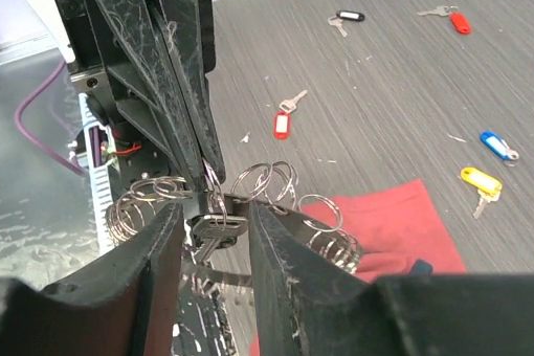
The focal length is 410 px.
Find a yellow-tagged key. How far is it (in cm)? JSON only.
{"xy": [479, 179], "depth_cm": 52.0}
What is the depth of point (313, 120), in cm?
60.8
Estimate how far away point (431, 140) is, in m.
0.565
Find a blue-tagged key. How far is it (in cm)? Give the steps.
Pixel: (490, 138)
Endpoints: (484, 133), (514, 160)
Span in the image = √((514 - 484)² + (160 - 133)²) = 40 px
Physical span ≈ 5.0 cm
Depth = focal length · physical span / span in the image = 410 · 5.0 / 40 = 51.2 cm
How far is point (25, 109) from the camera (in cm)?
69.9
